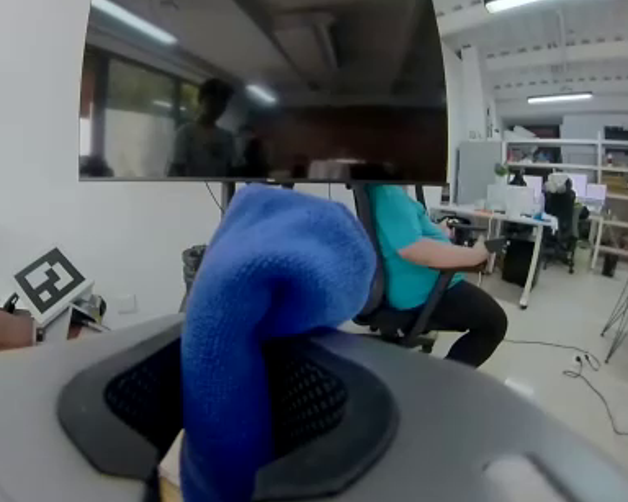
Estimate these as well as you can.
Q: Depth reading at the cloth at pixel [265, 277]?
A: Around 79 mm.
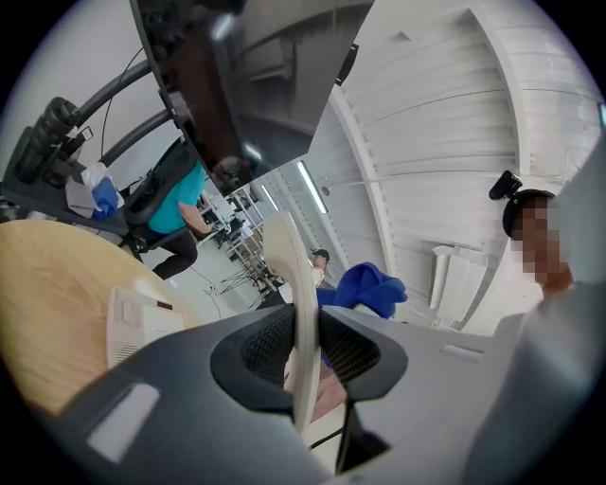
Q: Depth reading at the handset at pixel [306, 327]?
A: Around 97 mm.
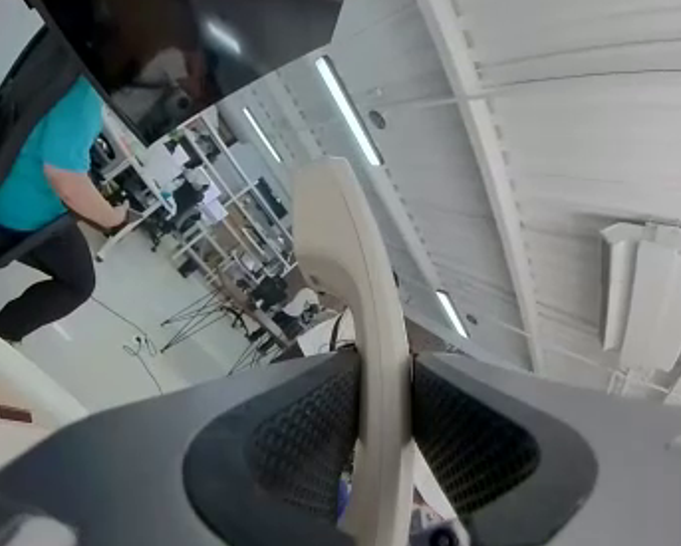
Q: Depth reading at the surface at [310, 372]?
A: Around 97 mm.
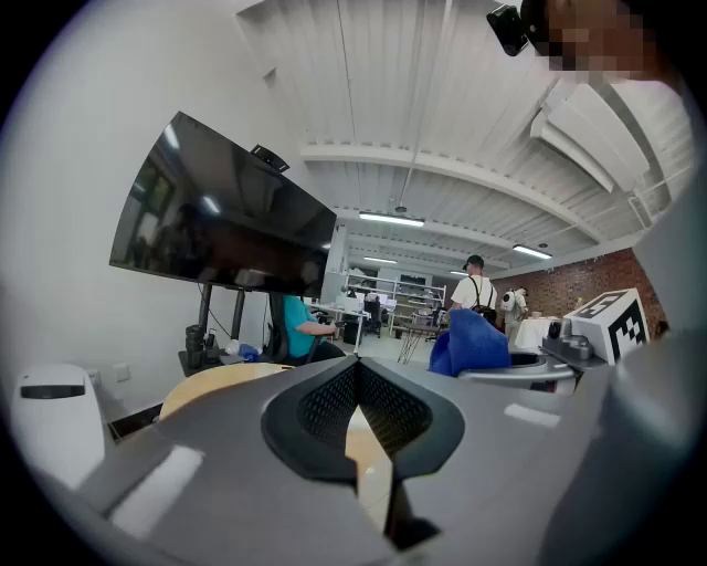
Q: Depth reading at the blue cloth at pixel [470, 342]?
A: Around 134 mm.
